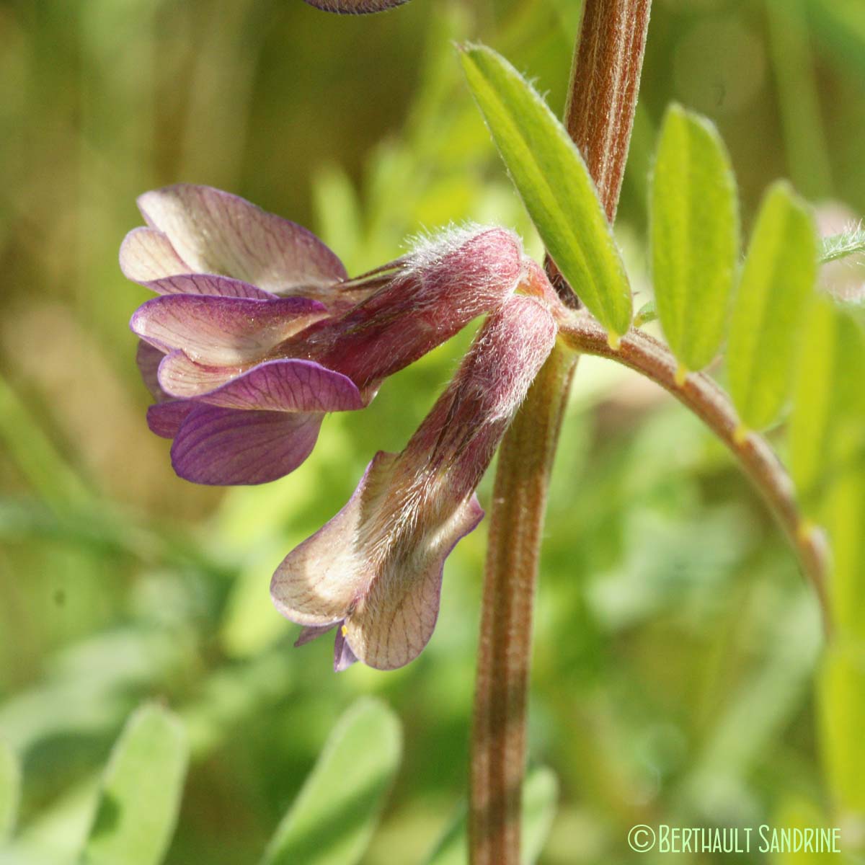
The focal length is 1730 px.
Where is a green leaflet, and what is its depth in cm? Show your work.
Position in the image: (553, 185)
Edges: (477, 45), (626, 330)
Span in the image = √((626 - 477)² + (330 - 45)²) = 322 px
True span ≈ 1.4 cm
Depth = focal length × true span / span in the image = 1730 × 1.4 / 322 = 7.5 cm
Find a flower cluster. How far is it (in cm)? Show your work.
Position in the image: (321, 358)
Edges: (186, 185), (435, 618)
Span in the image = √((435 - 186)² + (618 - 185)²) = 499 px
True span ≈ 2.2 cm
Depth = focal length × true span / span in the image = 1730 × 2.2 / 499 = 7.6 cm
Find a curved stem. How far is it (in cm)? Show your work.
Position in the image: (722, 427)
Edges: (584, 313), (829, 630)
Span in the image = √((829 - 584)² + (630 - 313)²) = 401 px
True span ≈ 1.9 cm
Depth = focal length × true span / span in the image = 1730 × 1.9 / 401 = 8.2 cm
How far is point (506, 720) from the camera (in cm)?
8.5
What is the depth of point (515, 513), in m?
0.083
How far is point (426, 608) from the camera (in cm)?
7.4
